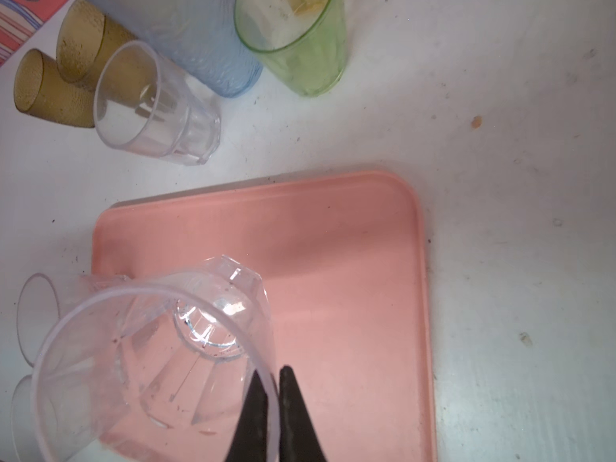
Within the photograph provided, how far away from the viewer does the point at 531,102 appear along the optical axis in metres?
0.196

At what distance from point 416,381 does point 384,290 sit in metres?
0.061

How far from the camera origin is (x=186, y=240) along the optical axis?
276mm

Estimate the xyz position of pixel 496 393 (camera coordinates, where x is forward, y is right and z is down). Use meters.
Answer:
(0.192, 0.119, 0.098)

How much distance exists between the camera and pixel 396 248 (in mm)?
212

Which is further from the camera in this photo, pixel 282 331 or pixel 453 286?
pixel 282 331

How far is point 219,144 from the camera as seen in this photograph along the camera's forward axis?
0.897 feet

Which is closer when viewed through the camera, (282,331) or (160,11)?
(160,11)

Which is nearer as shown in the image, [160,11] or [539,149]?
[160,11]

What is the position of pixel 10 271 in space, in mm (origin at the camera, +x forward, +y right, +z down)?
(404, -533, 68)

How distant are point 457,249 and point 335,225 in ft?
0.282

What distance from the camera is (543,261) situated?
0.621 ft

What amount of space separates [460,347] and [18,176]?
2.244ft

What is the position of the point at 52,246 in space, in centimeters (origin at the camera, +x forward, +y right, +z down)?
(36.5, -40.2, 2.3)

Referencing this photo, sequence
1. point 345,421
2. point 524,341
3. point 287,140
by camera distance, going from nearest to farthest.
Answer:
1. point 524,341
2. point 345,421
3. point 287,140

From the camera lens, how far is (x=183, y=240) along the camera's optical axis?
278mm

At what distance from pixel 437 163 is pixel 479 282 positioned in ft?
0.269

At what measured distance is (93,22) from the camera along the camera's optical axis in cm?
23.6

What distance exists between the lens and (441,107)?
0.212 m

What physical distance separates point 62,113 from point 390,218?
0.402 m

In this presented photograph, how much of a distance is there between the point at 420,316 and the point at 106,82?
31.6 centimetres

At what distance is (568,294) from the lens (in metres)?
0.185

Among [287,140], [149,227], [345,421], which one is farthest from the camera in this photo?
[149,227]
